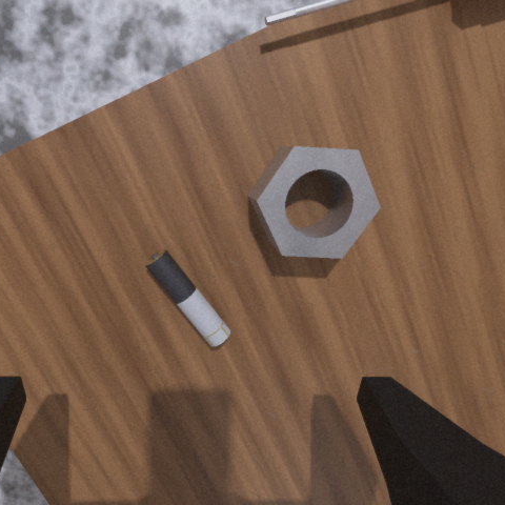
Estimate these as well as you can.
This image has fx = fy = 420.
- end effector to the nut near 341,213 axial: 5.2 centimetres
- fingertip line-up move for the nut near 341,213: 5.6 centimetres to the right, 3.4 centimetres up
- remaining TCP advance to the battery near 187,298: 4.3 centimetres
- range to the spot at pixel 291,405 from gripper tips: 8.2 centimetres
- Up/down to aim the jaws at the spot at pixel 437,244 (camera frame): up
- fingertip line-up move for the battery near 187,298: 0.2 centimetres to the left, 0.2 centimetres up
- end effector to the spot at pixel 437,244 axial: 6.1 centimetres
